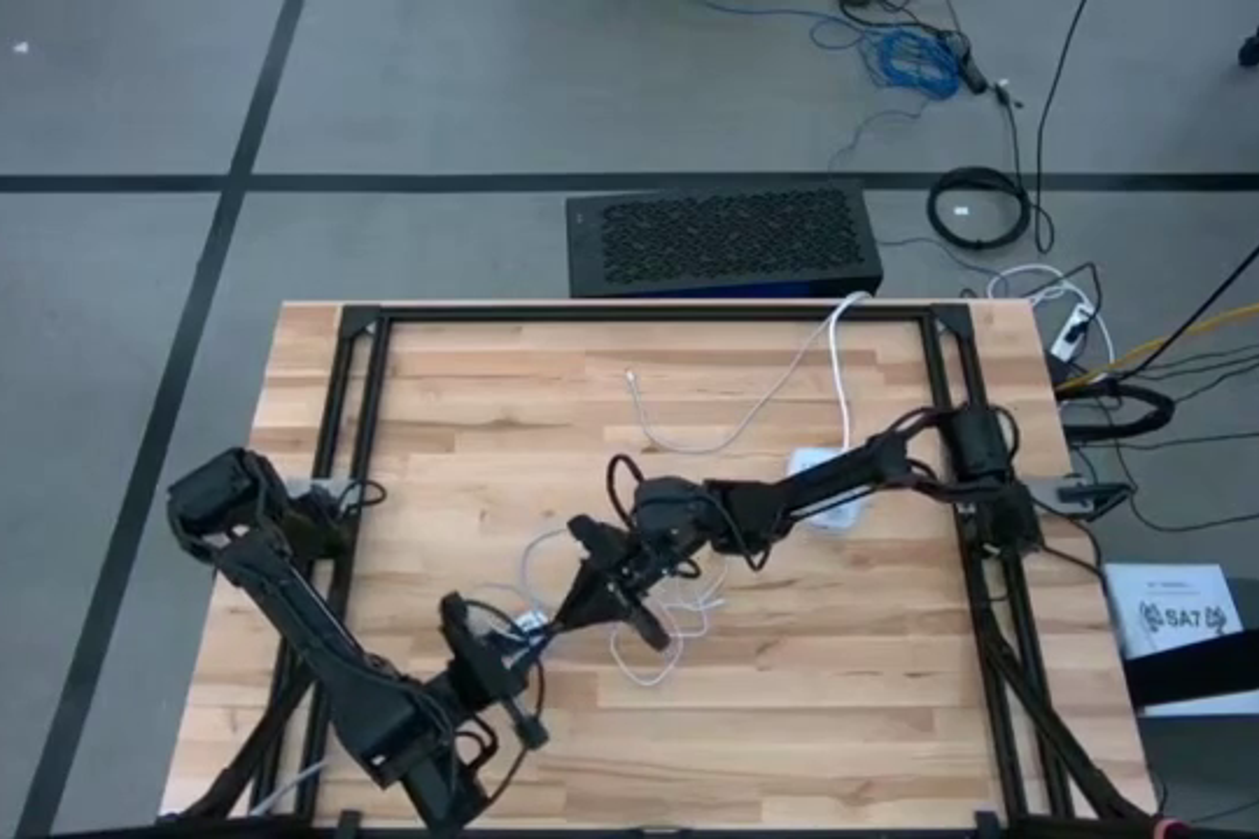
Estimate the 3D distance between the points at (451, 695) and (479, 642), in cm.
5.9
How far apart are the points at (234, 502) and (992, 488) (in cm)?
69.5
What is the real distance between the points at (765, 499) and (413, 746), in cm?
42.1
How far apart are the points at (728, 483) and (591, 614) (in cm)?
21.3
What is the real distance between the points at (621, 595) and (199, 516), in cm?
42.1
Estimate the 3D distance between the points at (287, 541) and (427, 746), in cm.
33.7
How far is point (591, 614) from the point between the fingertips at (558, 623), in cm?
4.2
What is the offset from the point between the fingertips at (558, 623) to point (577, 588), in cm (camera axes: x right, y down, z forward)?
2.1, -3.9, 0.2
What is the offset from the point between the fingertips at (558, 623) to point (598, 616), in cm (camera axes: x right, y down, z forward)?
4.5, -0.9, -0.4
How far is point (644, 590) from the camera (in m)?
0.847
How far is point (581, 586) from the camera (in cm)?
84.8
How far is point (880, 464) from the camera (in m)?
0.706
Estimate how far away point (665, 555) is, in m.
0.826
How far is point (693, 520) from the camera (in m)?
0.775
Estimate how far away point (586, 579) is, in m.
0.843
